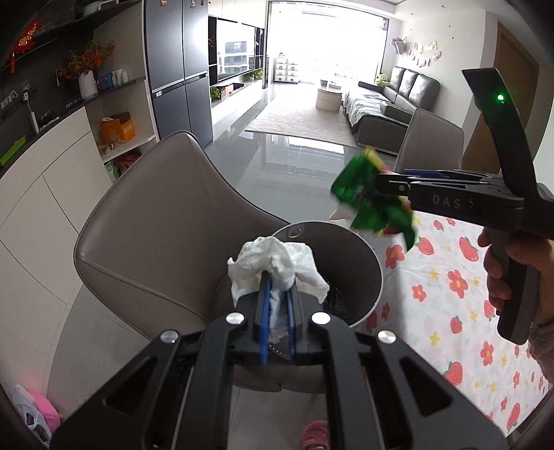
1. Less than 100 centimeters between the lens and the point at <316, 154>?
no
2. Less than 12 centimeters between the lens and the point at <371, 307>?
no
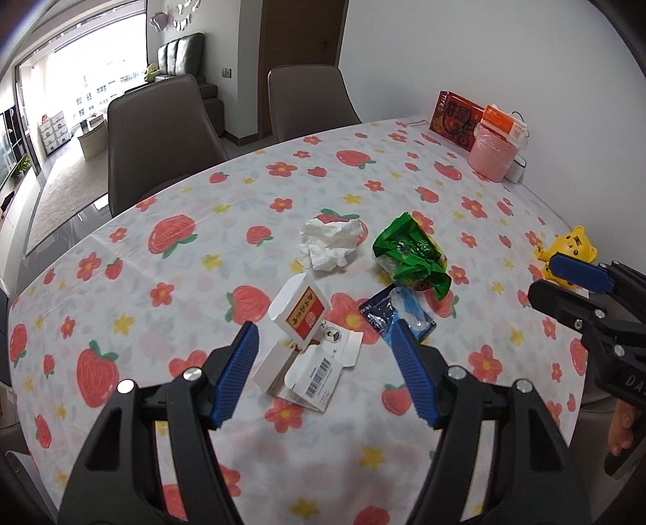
3. Less than 30 centimeters between the lens and the pink bin seen at <491, 155>?
no
4. Less than 40 centimeters between the lens and the point at <152, 164>?
no
